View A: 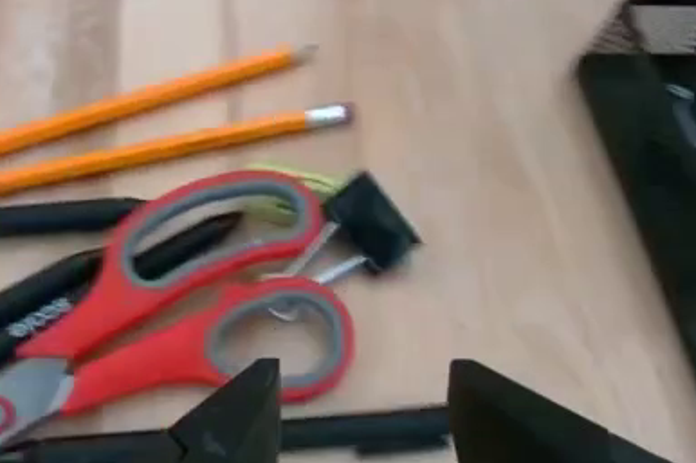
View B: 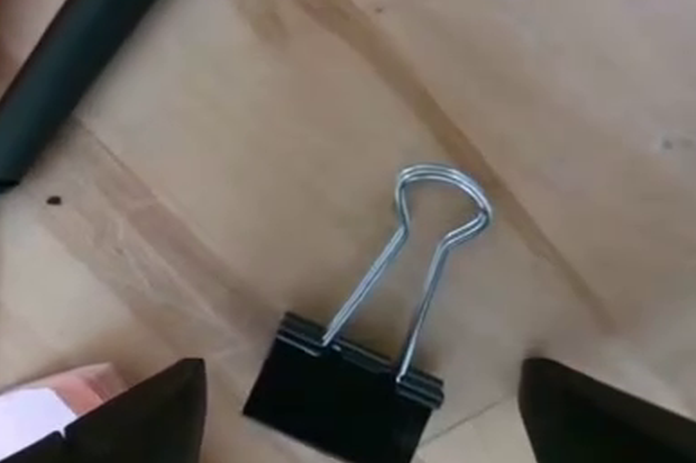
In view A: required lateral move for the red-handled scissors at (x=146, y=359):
left
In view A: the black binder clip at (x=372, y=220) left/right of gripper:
right
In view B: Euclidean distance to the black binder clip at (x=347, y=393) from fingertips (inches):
0.4
